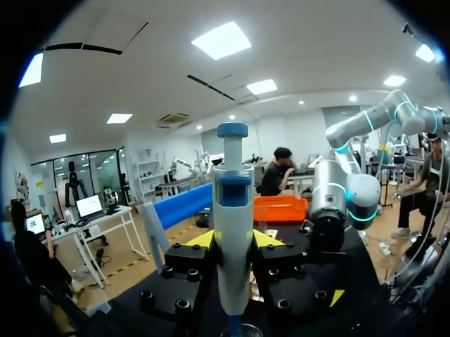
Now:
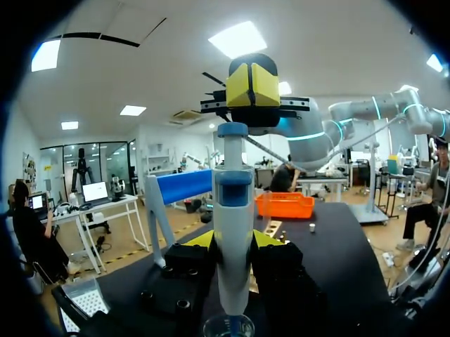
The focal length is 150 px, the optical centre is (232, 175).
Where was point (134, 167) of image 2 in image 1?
[125, 174]
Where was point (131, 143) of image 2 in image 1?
[120, 150]
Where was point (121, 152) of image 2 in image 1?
[110, 160]
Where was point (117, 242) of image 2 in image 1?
[115, 253]
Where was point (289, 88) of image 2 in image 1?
[274, 85]
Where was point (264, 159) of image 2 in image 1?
[254, 156]
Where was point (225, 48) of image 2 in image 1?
[209, 50]
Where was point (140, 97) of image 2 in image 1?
[126, 104]
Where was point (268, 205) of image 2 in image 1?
[262, 210]
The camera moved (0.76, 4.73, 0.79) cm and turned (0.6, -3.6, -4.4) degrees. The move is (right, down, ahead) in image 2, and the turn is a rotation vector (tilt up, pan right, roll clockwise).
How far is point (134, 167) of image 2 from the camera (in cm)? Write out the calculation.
Same point in image 1: (125, 174)
Lens distortion: too large to triangulate
Depth ~ 496.1 cm
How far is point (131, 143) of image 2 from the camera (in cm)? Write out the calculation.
Same point in image 1: (120, 150)
Lens distortion: too large to triangulate
Depth ~ 475.5 cm
